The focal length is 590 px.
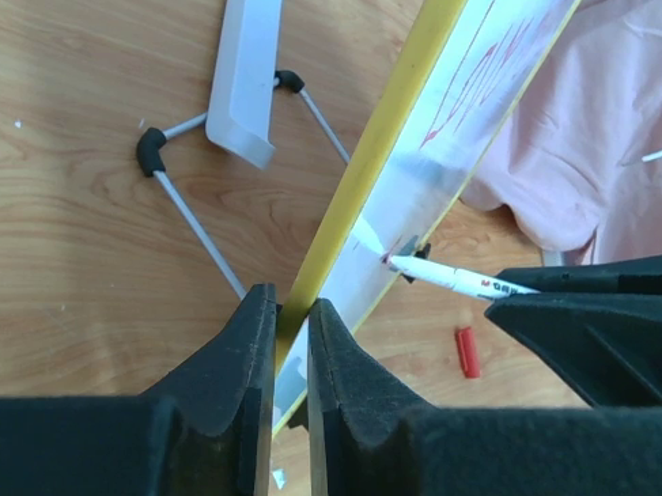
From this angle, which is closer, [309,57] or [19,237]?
[19,237]

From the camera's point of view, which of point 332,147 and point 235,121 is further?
point 332,147

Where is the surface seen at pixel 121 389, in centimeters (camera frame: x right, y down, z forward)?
(-8.8, 5.9, 24.2)

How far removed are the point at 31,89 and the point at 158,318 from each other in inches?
4.52

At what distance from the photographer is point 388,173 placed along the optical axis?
0.411 ft

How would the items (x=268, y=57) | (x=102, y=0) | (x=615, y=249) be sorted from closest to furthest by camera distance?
(x=102, y=0), (x=268, y=57), (x=615, y=249)

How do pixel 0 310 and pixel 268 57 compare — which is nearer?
pixel 0 310

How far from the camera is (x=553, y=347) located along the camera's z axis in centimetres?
24.2

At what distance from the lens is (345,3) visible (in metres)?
0.499

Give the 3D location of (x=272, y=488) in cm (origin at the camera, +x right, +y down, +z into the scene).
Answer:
(-3.0, 12.0, 29.3)

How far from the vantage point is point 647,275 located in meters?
0.235

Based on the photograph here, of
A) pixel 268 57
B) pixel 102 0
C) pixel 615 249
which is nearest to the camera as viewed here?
pixel 102 0

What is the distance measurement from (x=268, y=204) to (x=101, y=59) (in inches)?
4.85

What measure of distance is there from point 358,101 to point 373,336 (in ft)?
0.624

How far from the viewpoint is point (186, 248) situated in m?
0.290

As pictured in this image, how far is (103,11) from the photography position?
11.22 inches

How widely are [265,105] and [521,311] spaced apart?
0.607 ft

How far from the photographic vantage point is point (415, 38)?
0.334 feet

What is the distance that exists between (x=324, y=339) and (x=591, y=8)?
1.882ft

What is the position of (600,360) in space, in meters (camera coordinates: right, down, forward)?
(0.105, 0.044, 0.237)

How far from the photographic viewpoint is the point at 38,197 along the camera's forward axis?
23.3 cm

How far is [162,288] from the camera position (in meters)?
0.272

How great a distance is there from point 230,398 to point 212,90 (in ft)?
0.882
